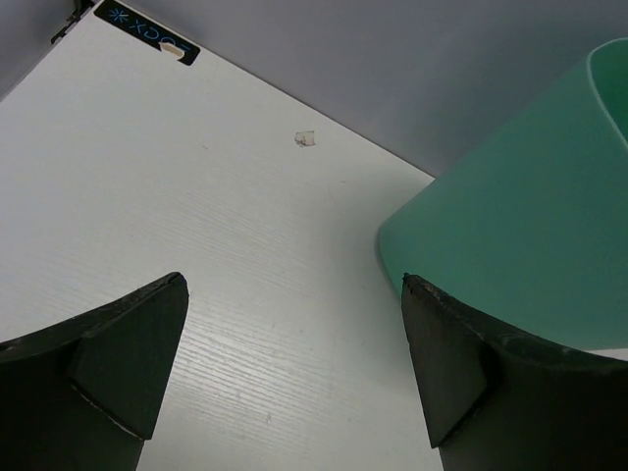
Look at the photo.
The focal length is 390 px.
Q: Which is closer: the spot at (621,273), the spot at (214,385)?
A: The spot at (621,273).
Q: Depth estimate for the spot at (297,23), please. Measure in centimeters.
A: 39.6 centimetres.
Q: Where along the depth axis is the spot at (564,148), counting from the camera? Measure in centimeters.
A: 24.0 centimetres.
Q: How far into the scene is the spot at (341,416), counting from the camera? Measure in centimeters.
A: 35.5 centimetres.
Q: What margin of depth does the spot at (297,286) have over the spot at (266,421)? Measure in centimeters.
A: 5.9 centimetres.
